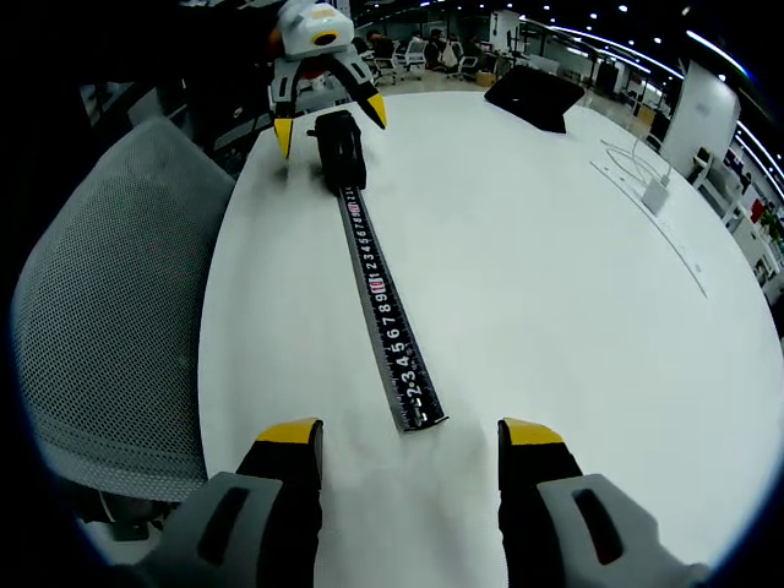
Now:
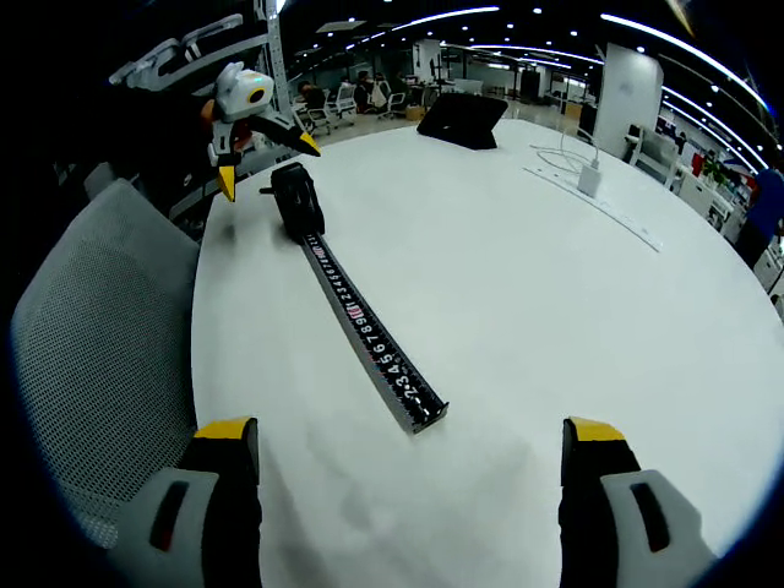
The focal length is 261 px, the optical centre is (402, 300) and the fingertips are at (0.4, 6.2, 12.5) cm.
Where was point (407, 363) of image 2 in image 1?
[418, 358]
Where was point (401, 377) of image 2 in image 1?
[408, 372]
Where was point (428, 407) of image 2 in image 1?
[427, 412]
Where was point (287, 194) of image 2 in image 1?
[329, 142]
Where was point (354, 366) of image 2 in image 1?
[363, 346]
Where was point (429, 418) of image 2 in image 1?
[424, 424]
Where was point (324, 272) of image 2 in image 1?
[354, 233]
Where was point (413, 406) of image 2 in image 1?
[412, 408]
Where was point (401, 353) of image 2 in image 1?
[414, 345]
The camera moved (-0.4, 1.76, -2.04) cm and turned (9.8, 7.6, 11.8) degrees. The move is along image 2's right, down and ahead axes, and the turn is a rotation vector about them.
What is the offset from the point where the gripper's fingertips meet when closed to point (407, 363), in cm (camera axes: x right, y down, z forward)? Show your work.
Match in image 1: (418, 358)
Lens distortion: small
With the camera's turn undone = (418, 358) rotated by (-9.8, -7.6, -11.8) degrees = (400, 406)
Shift in y = 406 - 363 = 43 px
Pixels from centre = 406 - 300 = 106 px
Depth = (focal length * move down - pixels from centre * move ahead) / shift = (261 * 1.76 - 106 * (-2.04)) / 43 = (459.36 - (-216.24)) / 43 = 675.6 / 43 = 15.7 cm
Right of the camera = (x - centre x) * depth / focal length = (407 - 402) * 15.7 / 261 = 0.3 cm
Down from the camera = (y - centre y) * depth / focal length = (363 - 300) * 15.7 / 261 = 3.8 cm
From the fingertips = (right, down, depth) - fingertips = (0.3, 3.8, 15.7) - (0.4, 6.2, 12.5) = (-0.1, -2.4, 3.2) cm
Would closing now pinch that exact spot? no
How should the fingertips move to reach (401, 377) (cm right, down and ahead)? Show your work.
Match in image 1: (408, 372)
Lens distortion: small
With the camera's turn undone = (408, 372) rotated by (-9.8, -7.6, -11.8) degrees = (393, 424)
Shift in y = 424 - 377 = 47 px
Pixels from centre = 424 - 300 = 124 px
Depth = (focal length * move down - pixels from centre * move ahead) / shift = (261 * 1.76 - 124 * (-2.04)) / 47 = (459.36 - (-252.96)) / 47 = 712.32 / 47 = 15.2 cm
Right of the camera: about -0.1 cm
Down from the camera: about 4.6 cm
From the fingertips = (right, down, depth) - fingertips = (-0.1, 4.6, 15.2) - (0.4, 6.2, 12.5) = (-0.5, -1.6, 2.7) cm
Would closing now pinch that exact spot? no
